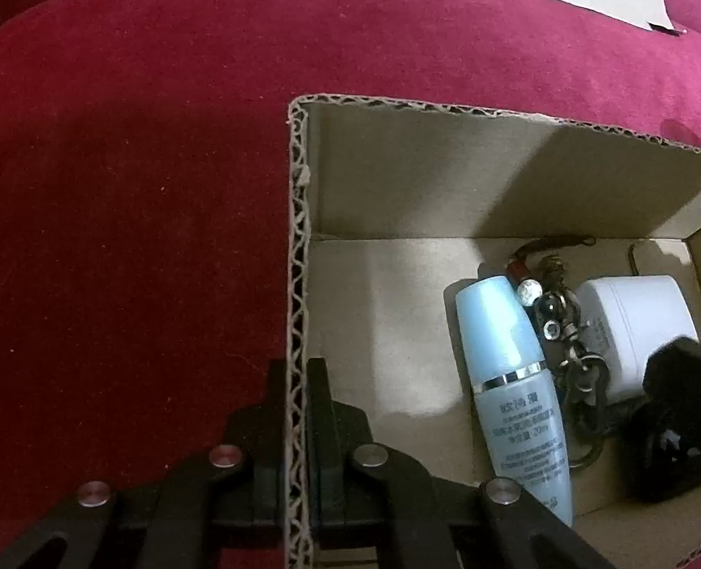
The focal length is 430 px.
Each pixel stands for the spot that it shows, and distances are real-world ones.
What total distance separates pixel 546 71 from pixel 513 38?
34 mm

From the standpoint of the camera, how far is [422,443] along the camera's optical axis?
5.07 inches

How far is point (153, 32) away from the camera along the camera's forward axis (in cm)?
20.1

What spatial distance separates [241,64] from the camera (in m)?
0.191

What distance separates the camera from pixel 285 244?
0.151m

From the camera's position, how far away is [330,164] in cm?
11.1

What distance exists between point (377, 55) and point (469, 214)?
117 millimetres

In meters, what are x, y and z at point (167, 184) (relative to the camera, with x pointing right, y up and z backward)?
(-0.074, 0.040, -0.157)

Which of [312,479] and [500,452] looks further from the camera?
[500,452]

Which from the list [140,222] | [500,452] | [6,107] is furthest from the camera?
[6,107]

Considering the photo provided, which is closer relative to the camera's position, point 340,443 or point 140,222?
point 340,443

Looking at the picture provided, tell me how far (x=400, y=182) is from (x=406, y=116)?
0.028 metres

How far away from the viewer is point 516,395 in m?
0.117

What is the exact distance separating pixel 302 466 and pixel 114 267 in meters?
0.112

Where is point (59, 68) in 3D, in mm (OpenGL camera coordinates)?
(-171, 130, -185)

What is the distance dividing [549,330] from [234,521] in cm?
10.6

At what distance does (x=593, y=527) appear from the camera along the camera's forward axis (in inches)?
4.72

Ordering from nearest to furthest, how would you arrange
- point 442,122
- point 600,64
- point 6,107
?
point 442,122 → point 6,107 → point 600,64

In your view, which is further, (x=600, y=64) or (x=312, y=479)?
(x=600, y=64)

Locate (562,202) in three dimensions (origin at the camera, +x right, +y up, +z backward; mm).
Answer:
(77, 28, -136)

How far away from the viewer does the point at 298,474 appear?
0.229ft

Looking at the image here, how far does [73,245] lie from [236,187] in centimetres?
7.2

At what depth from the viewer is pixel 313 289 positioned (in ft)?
0.472
